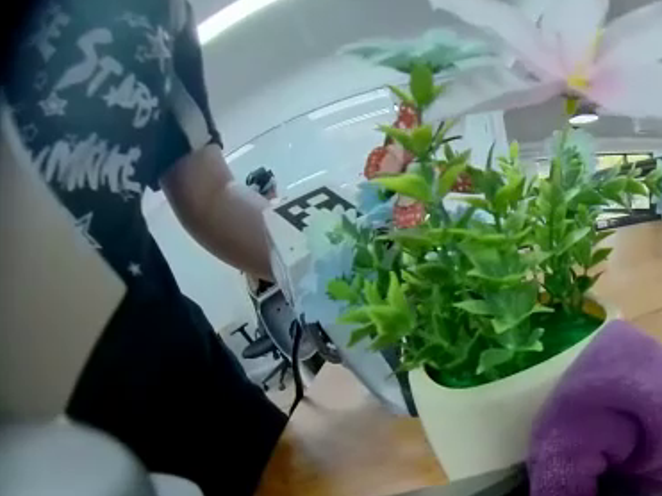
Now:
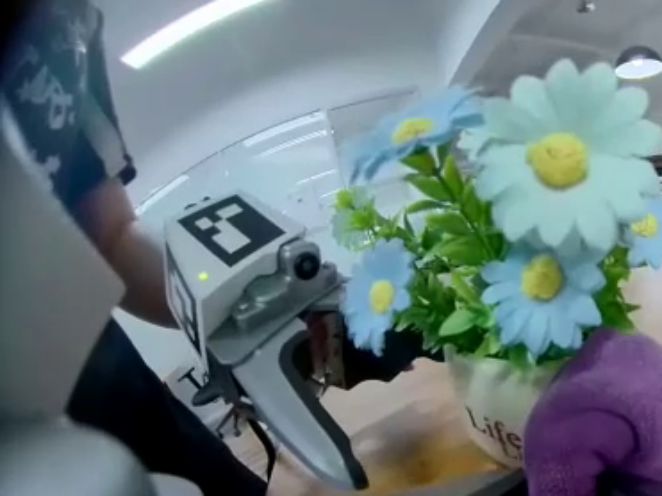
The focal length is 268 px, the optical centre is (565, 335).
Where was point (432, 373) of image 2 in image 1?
hidden
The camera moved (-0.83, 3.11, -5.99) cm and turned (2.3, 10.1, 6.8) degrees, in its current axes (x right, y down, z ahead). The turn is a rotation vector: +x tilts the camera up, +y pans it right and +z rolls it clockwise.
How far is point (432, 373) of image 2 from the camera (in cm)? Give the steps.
In image 1: hidden, so can't triangulate
Depth ≈ 26.9 cm
